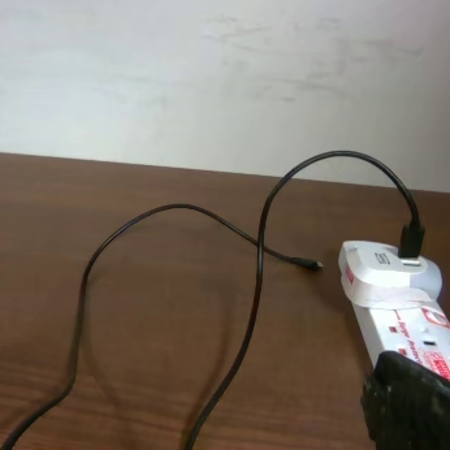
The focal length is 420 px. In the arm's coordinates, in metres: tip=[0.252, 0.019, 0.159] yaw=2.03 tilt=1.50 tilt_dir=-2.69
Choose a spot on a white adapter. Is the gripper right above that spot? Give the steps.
White adapter: at (385, 268)
Spot straight below the gripper: below the picture
Offset right in the picture ≈ 0.170 m
Offset up in the picture ≈ 0.205 m
Picture right, in the arm's axes = (cos(yaw), sin(yaw)) = (cos(2.03), sin(2.03)) = (-0.443, 0.896)
Picture up, in the arm's axes = (-sin(yaw), cos(yaw)) = (-0.896, -0.443)
Move = offset right * picture right + offset up * picture up = 0.170 * (-0.443, 0.896) + 0.205 * (-0.896, -0.443) = (-0.259, 0.062) m
New position = tip + move = (0.252, 0.019) + (-0.259, 0.062) = (-0.007, 0.081) m
Length of the move = sqrt((-0.259)^2 + 0.062^2) = 0.266 m
Lined up (within 0.02 m)? 0.266 >= 0.02, so no
